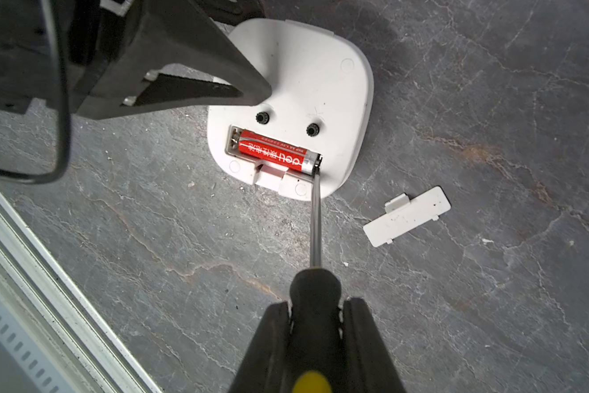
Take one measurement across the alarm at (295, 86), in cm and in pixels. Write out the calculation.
Real span ≈ 9.0 cm
Edge pixels: (268, 188), (312, 26)
Apparent span = √((312 − 268)² + (188 − 26)²) = 168 px
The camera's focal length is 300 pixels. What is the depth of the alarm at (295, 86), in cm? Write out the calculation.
Depth = focal length × real span ÷ apparent span = 300 × 9.0 ÷ 168 = 16.1 cm
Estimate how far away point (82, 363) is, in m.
0.293
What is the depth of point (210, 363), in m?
0.259
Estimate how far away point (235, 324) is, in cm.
24.6
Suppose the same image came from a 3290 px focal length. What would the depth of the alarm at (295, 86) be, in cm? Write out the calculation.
Depth = focal length × real span ÷ apparent span = 3290 × 9.0 ÷ 168 = 176.2 cm
